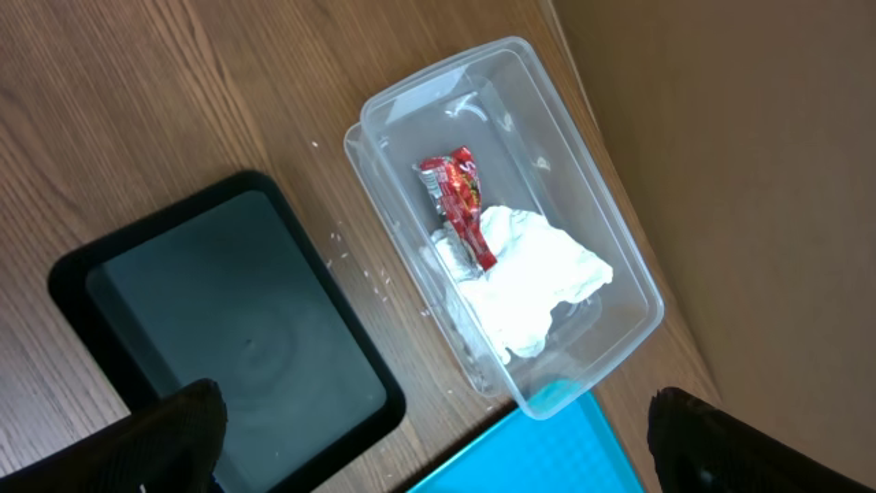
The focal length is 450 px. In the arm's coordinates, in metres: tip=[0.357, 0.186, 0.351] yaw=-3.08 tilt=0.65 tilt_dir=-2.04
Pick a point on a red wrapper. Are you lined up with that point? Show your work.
Red wrapper: pixel (448, 171)
Going straight down, the gripper lands at: (304, 316)
Error right in the image ≈ 0.136 m
Error up in the image ≈ 0.149 m
Image right, in the arm's axes = (cos(yaw), sin(yaw)) = (cos(-3.08), sin(-3.08)) = (-0.998, -0.062)
Image up, in the arm's axes = (-sin(yaw), cos(yaw)) = (0.062, -0.998)
Move = error right × image right + error up × image up = 0.136 × (-0.998, -0.062) + 0.149 × (0.062, -0.998) = (-0.126, -0.157) m
Goal = tip + move = (0.357, 0.186) + (-0.126, -0.157) = (0.231, 0.029) m
Distance to move = √((-0.126)² + (-0.157)²) = 0.201 m
Lined up (within 0.02 m)? 0.201 ≥ 0.02, so no
